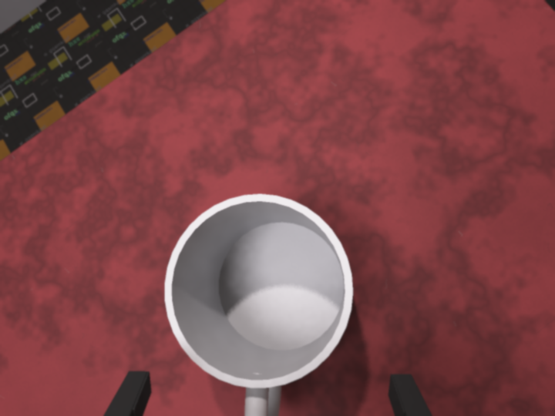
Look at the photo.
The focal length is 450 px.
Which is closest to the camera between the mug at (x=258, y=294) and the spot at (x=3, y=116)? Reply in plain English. The mug at (x=258, y=294) is closest.
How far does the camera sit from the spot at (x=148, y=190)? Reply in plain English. I'd estimate 28.7 cm.
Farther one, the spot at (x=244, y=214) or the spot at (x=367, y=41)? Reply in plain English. the spot at (x=367, y=41)
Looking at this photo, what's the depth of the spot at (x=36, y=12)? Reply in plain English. It's about 127.8 cm away.
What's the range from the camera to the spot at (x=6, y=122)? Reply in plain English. About 123.7 cm.
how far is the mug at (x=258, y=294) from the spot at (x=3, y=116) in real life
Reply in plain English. That's roughly 126.7 cm.
